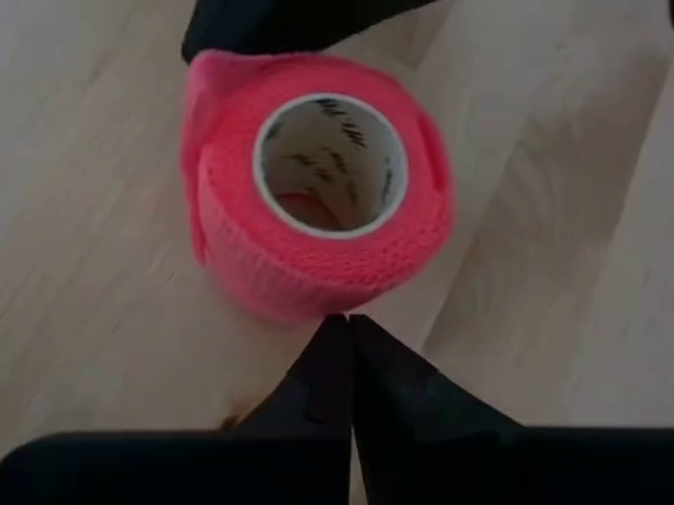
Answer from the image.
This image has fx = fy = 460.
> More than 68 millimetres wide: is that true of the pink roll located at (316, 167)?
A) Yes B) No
B
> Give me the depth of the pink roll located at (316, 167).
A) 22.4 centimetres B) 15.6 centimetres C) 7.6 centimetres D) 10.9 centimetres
D
